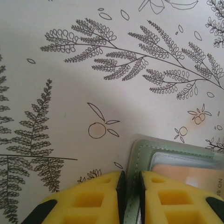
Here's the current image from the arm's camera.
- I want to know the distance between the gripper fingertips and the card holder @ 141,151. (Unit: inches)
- Close to 0.6 in.
